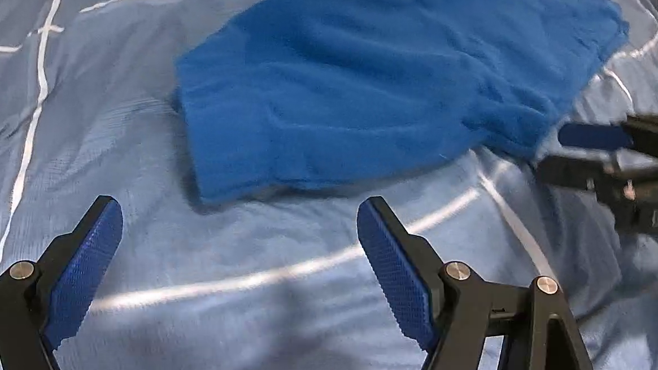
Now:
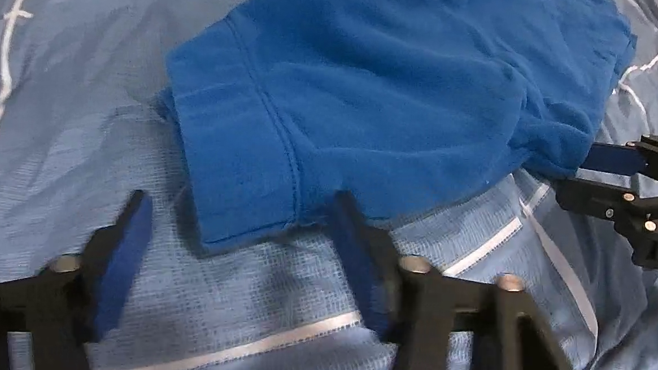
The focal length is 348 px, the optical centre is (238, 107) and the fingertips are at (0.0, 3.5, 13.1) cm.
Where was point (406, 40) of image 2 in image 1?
[377, 40]
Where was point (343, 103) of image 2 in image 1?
[311, 92]
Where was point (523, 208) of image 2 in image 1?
[482, 180]
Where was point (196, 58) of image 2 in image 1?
[197, 61]
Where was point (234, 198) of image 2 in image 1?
[223, 167]
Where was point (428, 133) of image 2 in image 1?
[382, 114]
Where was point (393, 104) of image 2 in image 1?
[356, 93]
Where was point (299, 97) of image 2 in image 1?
[275, 88]
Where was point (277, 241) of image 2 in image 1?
[262, 202]
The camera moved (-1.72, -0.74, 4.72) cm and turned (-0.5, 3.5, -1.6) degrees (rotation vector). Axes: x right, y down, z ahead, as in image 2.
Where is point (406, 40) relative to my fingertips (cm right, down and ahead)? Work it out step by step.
Match in image 1: (377, 40)
Lens distortion: too large to triangulate
Depth ≈ 17.9 cm
Right of the camera ≈ 9.6 cm
Down from the camera ≈ -3.8 cm
From the fingertips = (right, down, depth) − fingertips = (9.6, -3.8, 17.9) − (0.0, 3.5, 13.1) = (9.6, -7.3, 4.8) cm
Would the fingertips close on that exact spot? no
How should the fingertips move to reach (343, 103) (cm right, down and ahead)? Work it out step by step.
Match in image 1: (311, 92)
Lens distortion: small
With the camera's turn undone = (311, 92) rotated by (0.5, -3.5, 1.6) degrees = (290, 91)
Parallax in x = 290 − 343 = -53 px
Pixels from centre = 290 − 238 = 52 px
Depth = (focal length × move right − pixels from centre × move ahead) / parallax = (348 × (-1.72) − 52 × 4.72) / (-53) = (-598.56 − 245.44) / (-53) = -844 / (-53) = 15.9 cm
Right of the camera = (x − centre x) × depth / focal length = (343 − 238) × 15.9 / 348 = 4.8 cm
Down from the camera = (y − centre y) × depth / focal length = (103 − 107) × 15.9 / 348 = -0.2 cm
From the fingertips = (right, down, depth) − fingertips = (4.8, -0.2, 15.9) − (0.0, 3.5, 13.1) = (4.8, -3.7, 2.8) cm
Would the fingertips close on that exact spot? no
